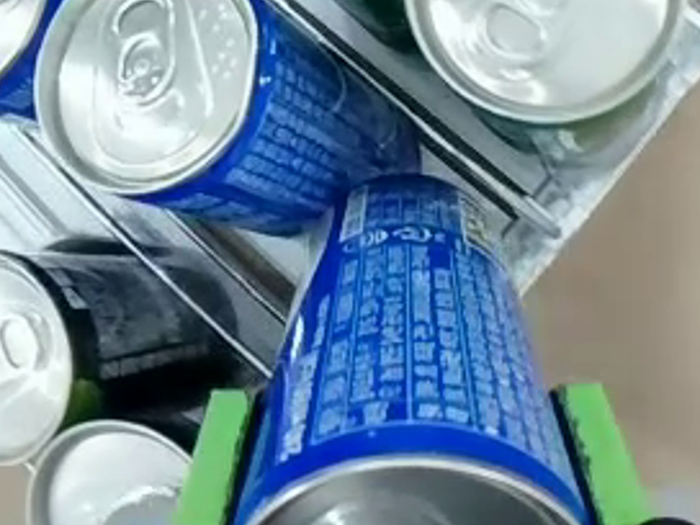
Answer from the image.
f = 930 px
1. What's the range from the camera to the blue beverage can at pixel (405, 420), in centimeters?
11.1 centimeters
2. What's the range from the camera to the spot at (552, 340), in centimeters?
30.2 centimeters
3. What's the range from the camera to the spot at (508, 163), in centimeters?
29.6 centimeters
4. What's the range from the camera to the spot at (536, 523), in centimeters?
10.6 centimeters
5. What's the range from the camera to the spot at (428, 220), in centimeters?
18.2 centimeters
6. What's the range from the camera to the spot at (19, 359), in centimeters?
21.0 centimeters
